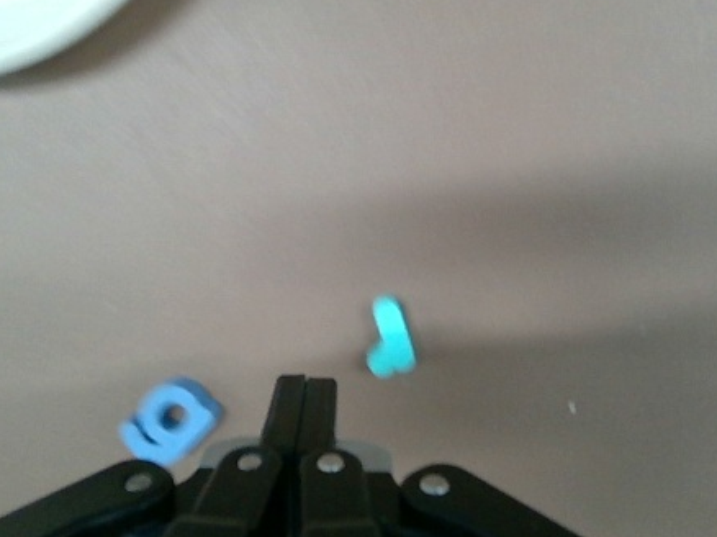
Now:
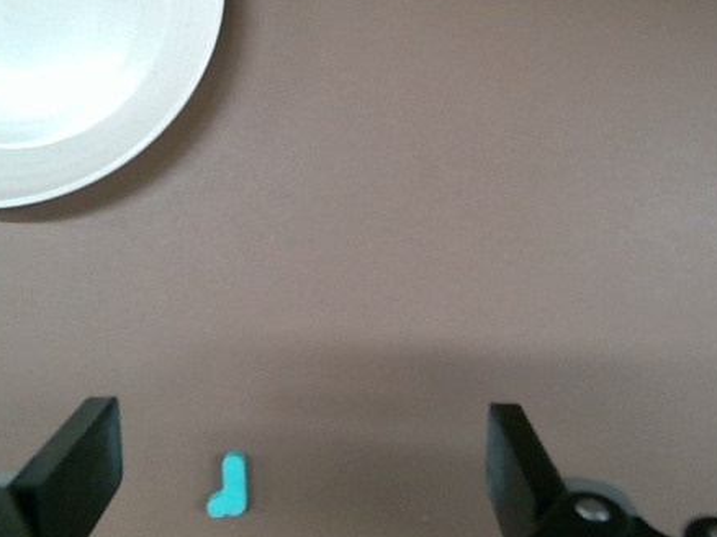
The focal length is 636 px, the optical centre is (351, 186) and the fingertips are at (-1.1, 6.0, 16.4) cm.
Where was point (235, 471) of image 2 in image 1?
[390, 317]
